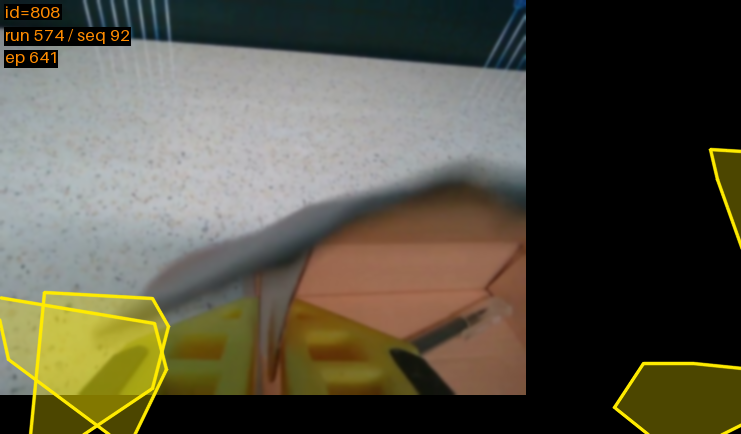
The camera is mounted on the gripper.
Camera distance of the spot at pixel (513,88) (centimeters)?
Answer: 43.9 centimetres
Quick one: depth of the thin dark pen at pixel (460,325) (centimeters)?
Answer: 17.2 centimetres
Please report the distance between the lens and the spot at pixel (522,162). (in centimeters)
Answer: 30.2 centimetres
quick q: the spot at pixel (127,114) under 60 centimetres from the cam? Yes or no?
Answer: Yes
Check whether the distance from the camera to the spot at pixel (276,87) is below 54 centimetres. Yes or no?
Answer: Yes
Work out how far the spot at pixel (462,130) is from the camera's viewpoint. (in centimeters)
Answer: 33.8 centimetres
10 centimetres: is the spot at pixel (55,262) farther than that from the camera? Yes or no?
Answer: Yes
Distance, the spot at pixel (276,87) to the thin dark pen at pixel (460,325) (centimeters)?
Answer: 29.7 centimetres
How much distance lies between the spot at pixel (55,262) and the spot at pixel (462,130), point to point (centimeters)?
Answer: 38.2 centimetres
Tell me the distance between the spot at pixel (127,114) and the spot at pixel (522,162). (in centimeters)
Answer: 37.8 centimetres
